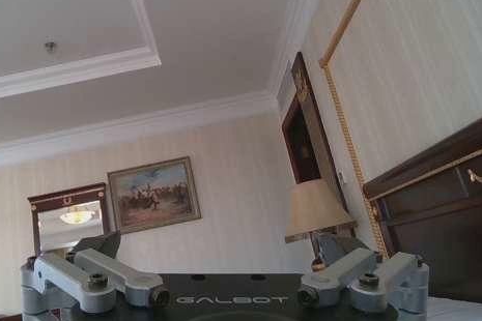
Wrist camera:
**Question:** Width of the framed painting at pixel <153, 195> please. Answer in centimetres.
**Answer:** 76 centimeters.

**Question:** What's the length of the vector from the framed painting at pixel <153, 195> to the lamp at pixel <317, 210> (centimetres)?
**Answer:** 184 centimeters.

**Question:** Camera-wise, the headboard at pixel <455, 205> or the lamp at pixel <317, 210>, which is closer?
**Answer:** The headboard.

